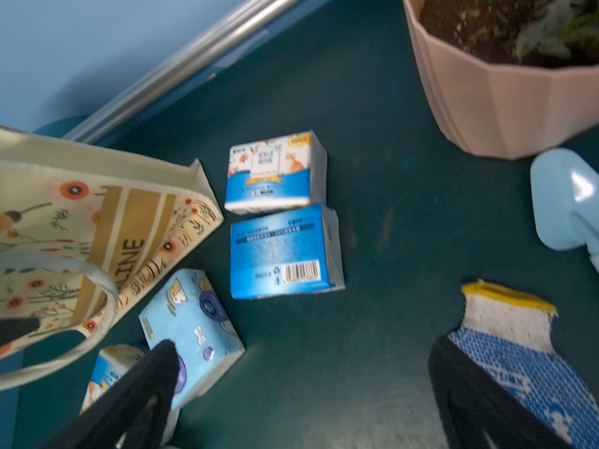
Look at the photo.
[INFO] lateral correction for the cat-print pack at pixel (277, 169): Left.
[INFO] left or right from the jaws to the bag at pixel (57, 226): Left.
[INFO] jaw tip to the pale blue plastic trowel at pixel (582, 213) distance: 0.330 meters.
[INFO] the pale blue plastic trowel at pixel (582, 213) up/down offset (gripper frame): 0.037 meters down.
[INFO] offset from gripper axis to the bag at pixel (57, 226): 0.275 meters left, 0.069 meters down.
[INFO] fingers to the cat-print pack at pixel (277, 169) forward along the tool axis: 0.280 meters.
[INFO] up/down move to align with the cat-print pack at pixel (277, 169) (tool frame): 0.033 meters down.
